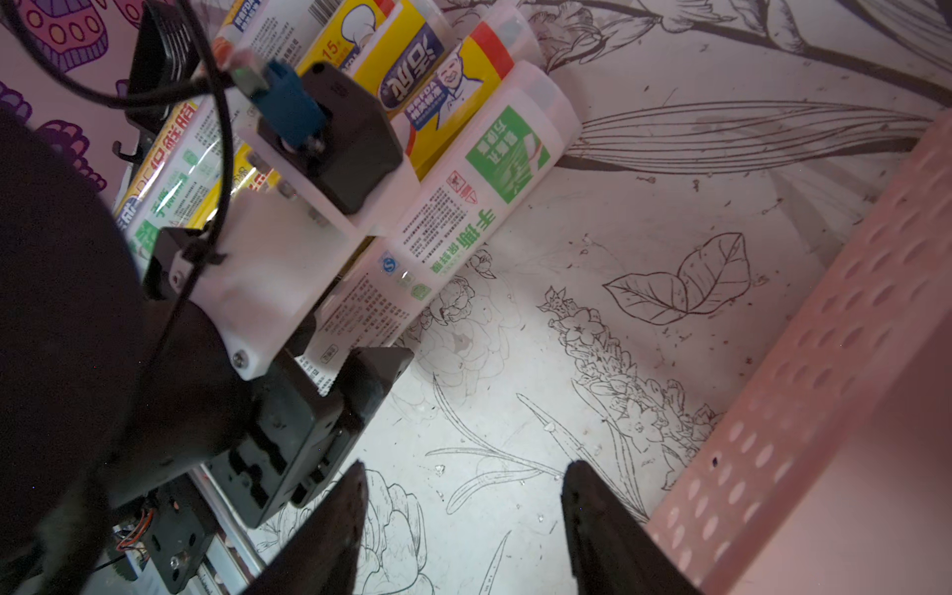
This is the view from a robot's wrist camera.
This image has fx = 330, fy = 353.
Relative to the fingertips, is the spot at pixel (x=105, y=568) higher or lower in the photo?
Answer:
lower
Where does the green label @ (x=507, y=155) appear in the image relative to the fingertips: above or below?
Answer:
above
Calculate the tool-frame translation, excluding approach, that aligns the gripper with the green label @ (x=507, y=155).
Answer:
1.8 centimeters to the right / 7.0 centimeters up
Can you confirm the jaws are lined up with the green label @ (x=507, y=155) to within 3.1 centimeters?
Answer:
no
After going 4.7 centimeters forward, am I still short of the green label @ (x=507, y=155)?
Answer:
yes
